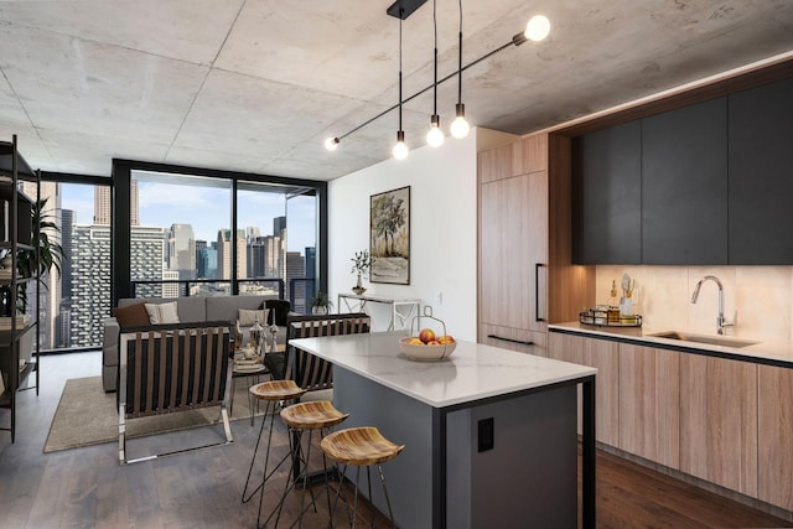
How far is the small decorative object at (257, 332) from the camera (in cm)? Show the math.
Edge pixels: (258, 315), (255, 354)
Physical size ≈ 34.4 cm
Size in pixels = √((258 - 255)² + (354 - 315)²) = 39 px
Focal length ≈ 480 px
Depth = focal length × physical size / size in pixels = 480 × 34.4 / 39 = 423.4 cm
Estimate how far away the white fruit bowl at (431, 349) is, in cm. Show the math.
Edge pixels: (399, 346), (454, 351)
Physical size ≈ 26.5 cm
Size in pixels = √((454 - 399)² + (351 - 346)²) = 55 px
Depth = focal length × physical size / size in pixels = 480 × 26.5 / 55 = 231.3 cm
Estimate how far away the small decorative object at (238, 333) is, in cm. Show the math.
Edge pixels: (238, 320), (238, 349)
Physical size ≈ 29.2 cm
Size in pixels = 349 - 320 = 29 px
Depth = focal length × physical size / size in pixels = 480 × 29.2 / 29 = 483.3 cm
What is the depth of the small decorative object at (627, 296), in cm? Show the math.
Edge pixels: (626, 272), (626, 315)
Physical size ≈ 32.1 cm
Size in pixels = 315 - 272 = 43 px
Depth = focal length × physical size / size in pixels = 480 × 32.1 / 43 = 358.3 cm
